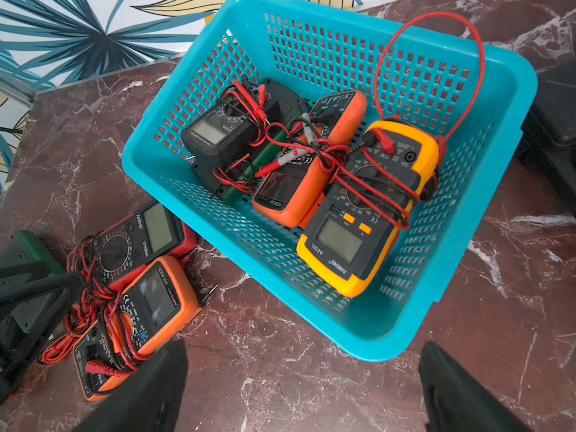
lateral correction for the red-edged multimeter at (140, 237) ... left
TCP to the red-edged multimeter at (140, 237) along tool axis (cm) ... 24.3
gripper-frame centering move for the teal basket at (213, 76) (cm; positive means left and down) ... [+11.7, -7.0]
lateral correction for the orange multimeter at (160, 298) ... left
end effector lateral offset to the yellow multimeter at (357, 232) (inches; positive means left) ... -1.9
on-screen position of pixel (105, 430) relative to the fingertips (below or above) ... below
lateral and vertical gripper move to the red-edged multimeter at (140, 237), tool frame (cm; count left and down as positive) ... [+21.9, +11.4]
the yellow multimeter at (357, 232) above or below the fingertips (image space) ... above
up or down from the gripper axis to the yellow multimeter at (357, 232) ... down
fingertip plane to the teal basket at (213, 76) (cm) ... 32.9
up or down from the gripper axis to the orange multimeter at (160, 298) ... down
